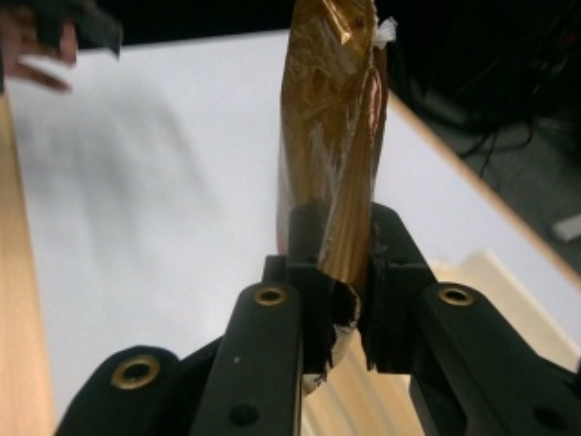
The photo places point (211, 317) at a depth of 353 mm.
The photo places point (196, 324) at a depth of 346 mm.
The photo places point (126, 224) at a depth of 406 mm.
The photo places point (9, 22) at a depth of 330 mm.
The photo places point (423, 242) at a depth of 435 mm.
The photo places point (11, 177) at a depth of 448 mm.
Measured in 3D, the distance from point (525, 37) to point (9, 22) is 1529 mm.
